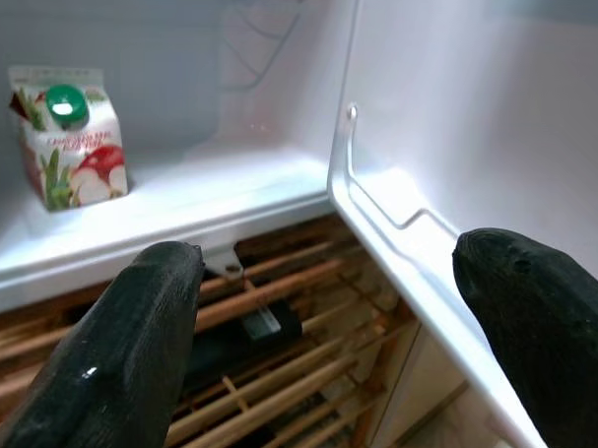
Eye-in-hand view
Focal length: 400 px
What's the distance from my viewpoint to the spot at [251, 38]? Use centimeters. Digits only.
50.0
Given 40 cm, is the juice carton near [69, 137] nearer the camera than that? Write 1 for yes and 0 for no.
1
how much farther is the spot at [89, 100] compared to the spot at [449, 58]
Use centimeters. Digits only.
8.1
What's the 3D distance the juice carton near [69, 137] to the spot at [112, 147]? Use centimeters. Digits only.
3.5
What depth does the camera see the spot at [112, 147] at? Use centimeters. Digits only.
35.0
Where along the depth axis is the spot at [257, 189], counting from the camera? Use centimeters. Digits only.
43.2
How far is the spot at [118, 191] from where the picture was taken? Use centimeters. Digits only.
37.4
